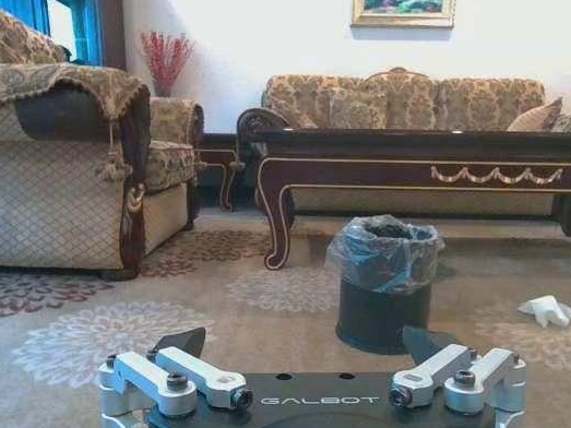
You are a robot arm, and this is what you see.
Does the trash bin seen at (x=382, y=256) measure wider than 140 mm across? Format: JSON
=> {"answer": true}
